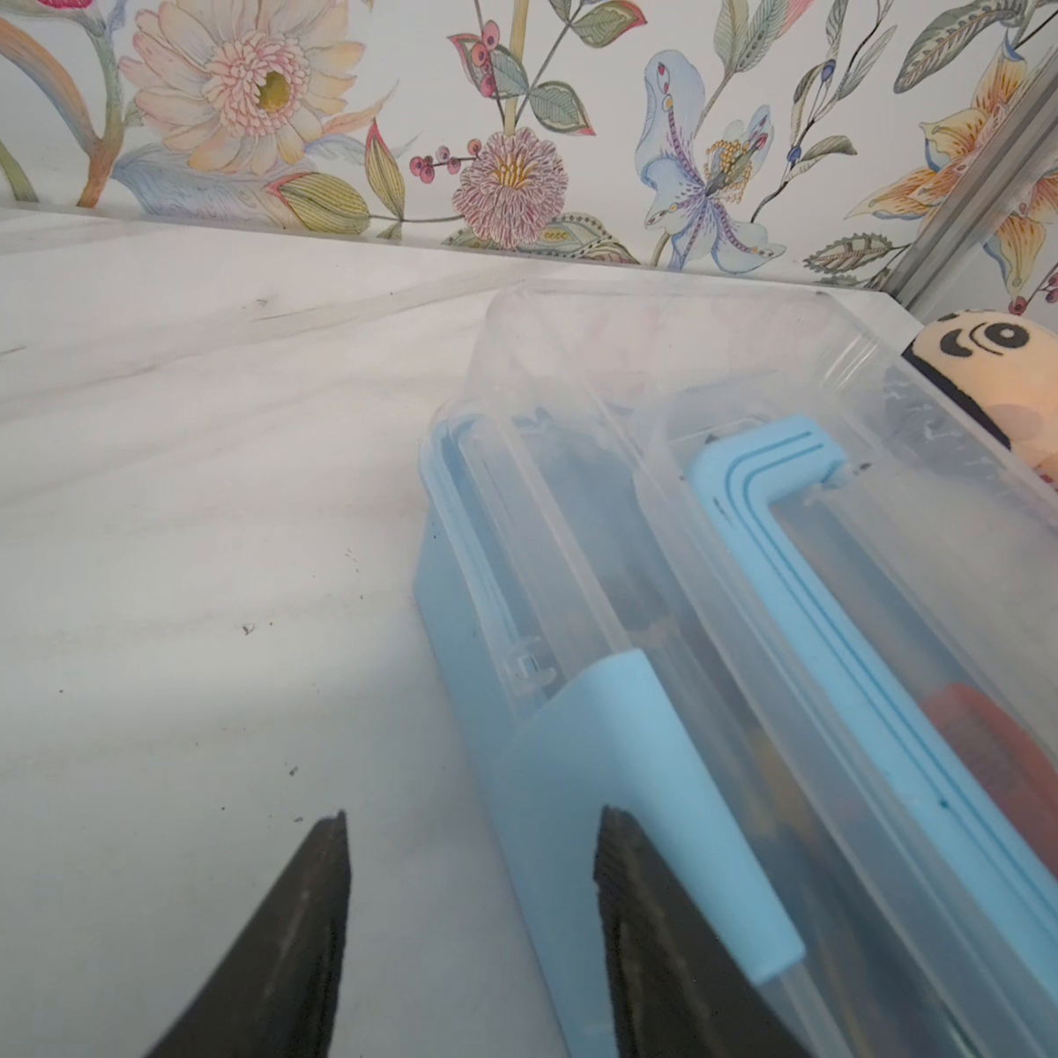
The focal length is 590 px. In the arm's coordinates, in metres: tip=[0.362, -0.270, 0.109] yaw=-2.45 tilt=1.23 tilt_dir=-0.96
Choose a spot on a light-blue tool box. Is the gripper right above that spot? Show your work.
Light-blue tool box: at (782, 626)
Where the gripper would land: (385, 967)
Error right in the image ≈ 0.054 m
Error up in the image ≈ 0.033 m
Image right, in the arm's axes = (cos(yaw), sin(yaw)) = (cos(-2.45), sin(-2.45)) = (-0.770, -0.638)
Image up, in the arm's axes = (-sin(yaw), cos(yaw)) = (0.638, -0.770)
Move = error right * image right + error up * image up = 0.054 * (-0.770, -0.638) + 0.033 * (0.638, -0.770) = (-0.021, -0.060) m
New position = tip + move = (0.362, -0.270) + (-0.021, -0.060) = (0.341, -0.330) m
Distance to move = sqrt((-0.021)^2 + (-0.060)^2) = 0.064 m
Lined up (within 0.02 m)? 0.064 >= 0.02, so no
